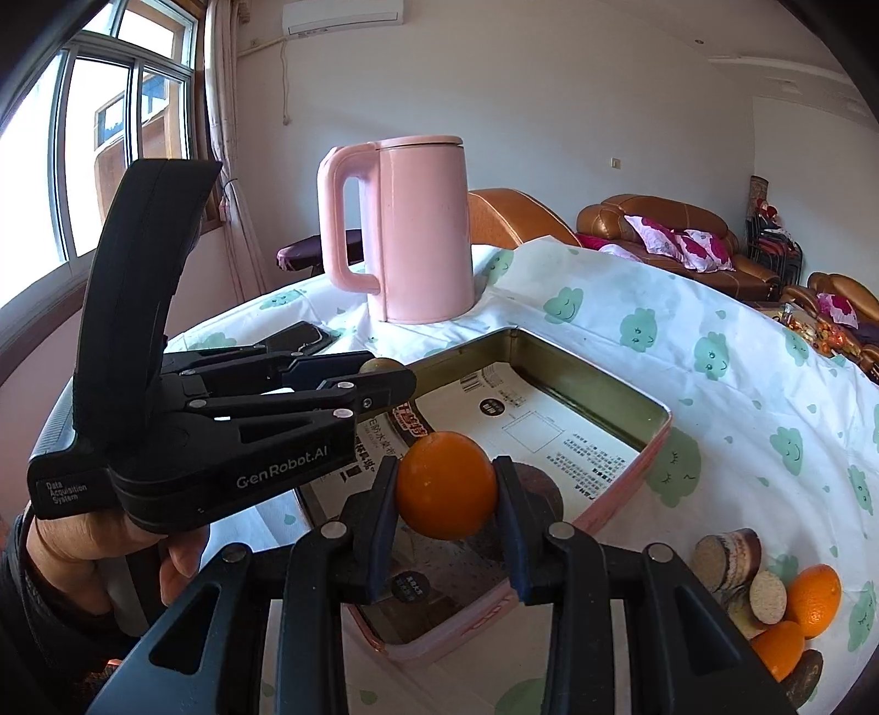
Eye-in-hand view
Prompt: Across, is the small orange located at (446, 485) bigger than 10 mm? Yes or no?
Response: yes

Prompt: Depth-wise, the small orange located at (446, 485) or the pink kettle located at (413, 180): which comes first?
Response: the small orange

